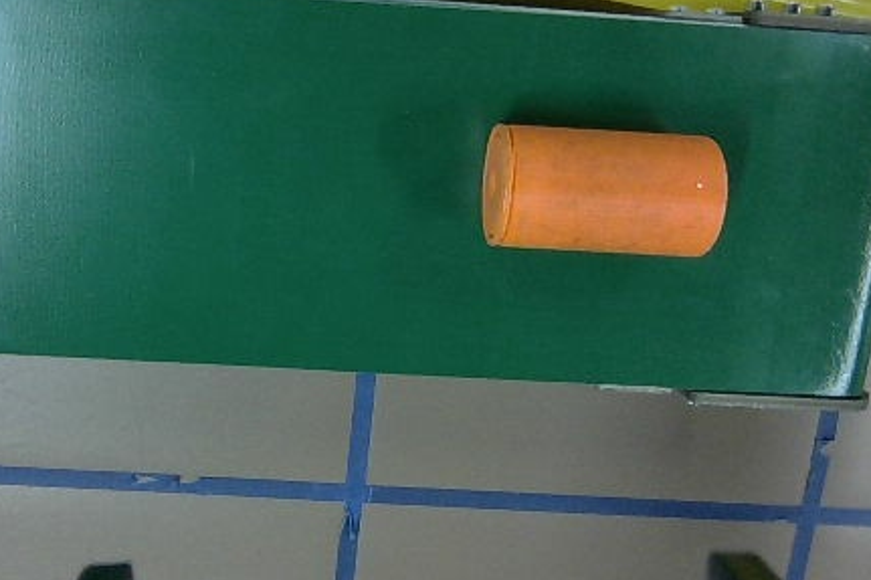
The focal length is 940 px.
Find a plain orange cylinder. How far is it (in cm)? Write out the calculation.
Pixel: (605, 190)
Edge pixels: (483, 184), (725, 198)
Size in pixels = √((725 − 483)² + (198 − 184)²) = 242 px
Real size ≈ 8.7 cm
Distance = focal length × real size ÷ size in pixels = 940 × 8.7 ÷ 242 = 33.8 cm
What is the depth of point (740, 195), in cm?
37.6
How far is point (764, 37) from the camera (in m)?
0.363
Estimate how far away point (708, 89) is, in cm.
36.7
